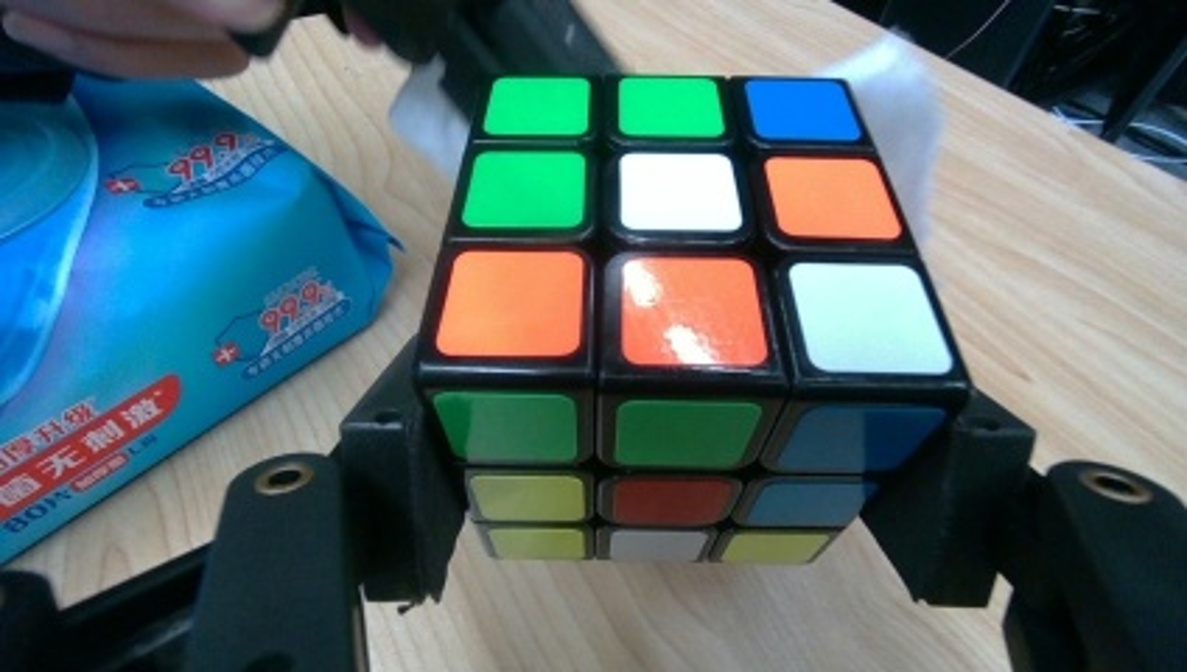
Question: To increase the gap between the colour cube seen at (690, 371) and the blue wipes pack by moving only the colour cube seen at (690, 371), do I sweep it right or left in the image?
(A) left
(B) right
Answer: (B) right

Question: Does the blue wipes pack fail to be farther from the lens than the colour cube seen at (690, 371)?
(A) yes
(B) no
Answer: (B) no

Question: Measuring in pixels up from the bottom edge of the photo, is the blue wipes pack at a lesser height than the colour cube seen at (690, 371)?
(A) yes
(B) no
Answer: (B) no

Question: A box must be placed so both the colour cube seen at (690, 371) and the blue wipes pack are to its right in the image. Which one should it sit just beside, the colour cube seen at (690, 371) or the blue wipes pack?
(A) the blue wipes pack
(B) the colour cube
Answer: (A) the blue wipes pack

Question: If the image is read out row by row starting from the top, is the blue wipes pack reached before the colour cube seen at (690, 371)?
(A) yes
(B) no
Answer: (A) yes

